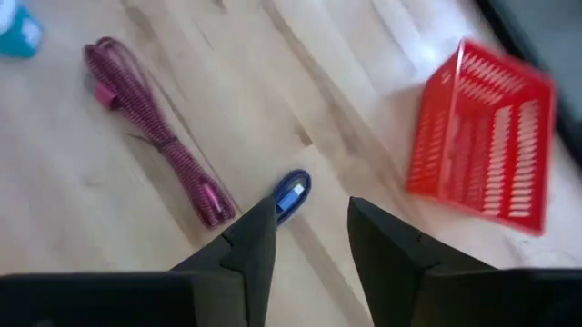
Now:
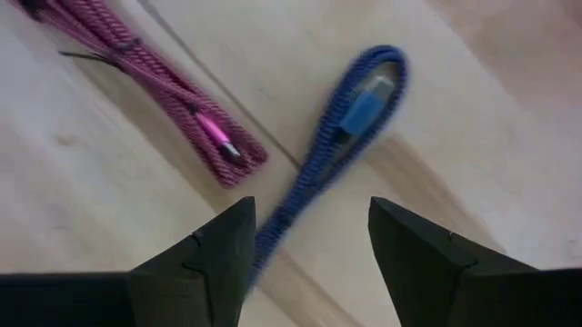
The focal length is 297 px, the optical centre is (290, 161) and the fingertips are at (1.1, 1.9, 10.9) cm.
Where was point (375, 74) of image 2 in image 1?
[297, 182]
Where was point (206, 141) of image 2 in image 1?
[205, 200]
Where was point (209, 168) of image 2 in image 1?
[200, 216]
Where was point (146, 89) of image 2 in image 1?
[172, 164]
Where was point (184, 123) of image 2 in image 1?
[191, 188]
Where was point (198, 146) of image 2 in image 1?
[196, 203]
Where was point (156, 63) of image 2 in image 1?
[184, 152]
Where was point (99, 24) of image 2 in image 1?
[155, 124]
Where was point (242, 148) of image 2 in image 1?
[223, 207]
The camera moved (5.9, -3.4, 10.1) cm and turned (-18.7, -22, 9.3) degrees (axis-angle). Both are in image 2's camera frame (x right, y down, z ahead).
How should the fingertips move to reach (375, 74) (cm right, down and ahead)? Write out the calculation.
Same point in image 1: (297, 182)
Lens distortion: small
Corrected for the turn = (297, 182) rotated by (18.7, 22, -9.3) degrees = (416, 68)
Parallax in x = 416 - 375 = 41 px
Pixels from centre = 416 - 290 = 126 px
Depth = (focal length * move right - pixels from centre * move ahead) / parallax = (297 * 5.9 - 126 * 10.1) / 41 = (1752.3 - 1272.6) / 41 = 479.7 / 41 = 11.7 cm
Right of the camera = (x - centre x) * depth / focal length = (375 - 290) * 11.7 / 297 = 3.3 cm
Down from the camera = (y - centre y) * depth / focal length = (74 - 161) * 11.7 / 297 = -3.4 cm
Offset = (right, down, depth) - fingertips = (3.3, -3.4, 11.7) - (1.1, 1.9, 10.9) = (2.2, -5.3, 0.8) cm
Between the fingers? no
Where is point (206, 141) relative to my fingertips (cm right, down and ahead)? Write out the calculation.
Same point in image 1: (205, 200)
Lens distortion: small
Corrected for the turn = (205, 200) rotated by (18.7, 22, -9.3) degrees = (321, 105)
Parallax in x = 321 - 206 = 115 px
Pixels from centre = 321 - 290 = 31 px
Depth = (focal length * move right - pixels from centre * move ahead) / parallax = (297 * 5.9 - 31 * 10.1) / 115 = (1752.3 - 313.1) / 115 = 1439.2 / 115 = 12.5 cm
Right of the camera = (x - centre x) * depth / focal length = (206 - 290) * 12.5 / 297 = -3.5 cm
Down from the camera = (y - centre y) * depth / focal length = (141 - 161) * 12.5 / 297 = -0.8 cm
Offset = (right, down, depth) - fingertips = (-3.5, -0.8, 12.5) - (1.1, 1.9, 10.9) = (-4.6, -2.7, 1.6) cm
Between the fingers? no
